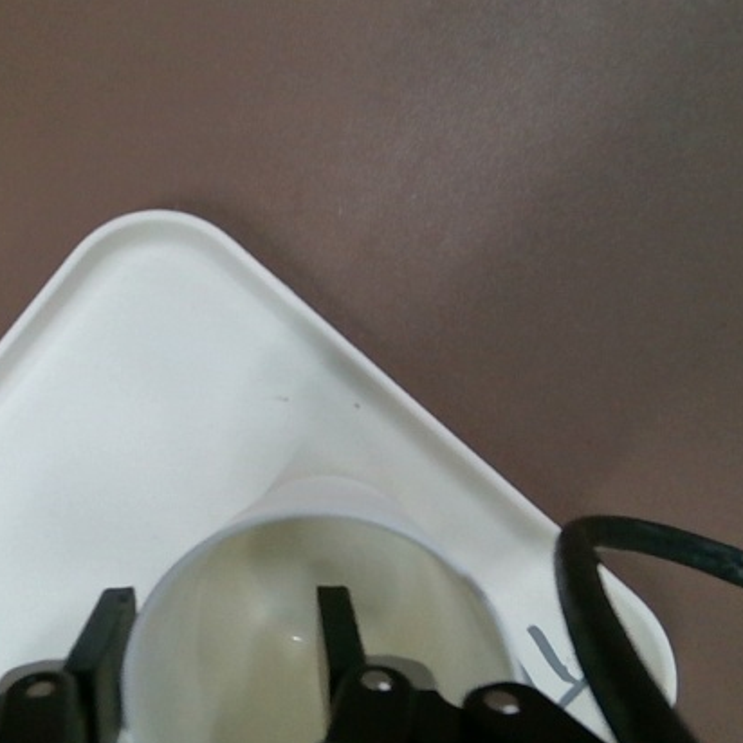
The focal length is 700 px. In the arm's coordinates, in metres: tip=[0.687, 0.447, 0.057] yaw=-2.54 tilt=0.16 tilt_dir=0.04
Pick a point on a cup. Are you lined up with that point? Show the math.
Cup: pixel (222, 689)
Going straight down, the gripper lands at: (255, 556)
Error right in the image ≈ -0.005 m
Error up in the image ≈ -0.027 m
Image right, in the arm's axes = (cos(yaw), sin(yaw)) = (cos(-2.54), sin(-2.54)) = (-0.824, -0.566)
Image up, in the arm's axes = (-sin(yaw), cos(yaw)) = (0.566, -0.824)
Move = error right * image right + error up * image up = -0.005 * (-0.824, -0.566) + (-0.027) * (0.566, -0.824) = (-0.011, 0.025) m
Target = tip + move = (0.687, 0.447) + (-0.011, 0.025) = (0.676, 0.472) m
Length of the move = sqrt((-0.011)^2 + 0.025^2) = 0.027 m
Lined up (within 0.02 m)? 0.027 >= 0.02, so no
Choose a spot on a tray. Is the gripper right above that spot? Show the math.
Tray: pixel (166, 383)
Going straight down, the gripper lands at: (255, 556)
Error right in the image ≈ -0.028 m
Error up in the image ≈ 0.053 m
Image right, in the arm's axes = (cos(yaw), sin(yaw)) = (cos(-2.54), sin(-2.54)) = (-0.824, -0.566)
Image up, in the arm's axes = (-sin(yaw), cos(yaw)) = (0.566, -0.824)
Move = error right * image right + error up * image up = -0.028 * (-0.824, -0.566) + 0.053 * (0.566, -0.824) = (0.053, -0.028) m
Target = tip + move = (0.687, 0.447) + (0.053, -0.028) = (0.740, 0.419) m
Length of the move = sqrt(0.053^2 + (-0.028)^2) = 0.060 m
Lined up (within 0.02 m)? 0.060 >= 0.02, so no
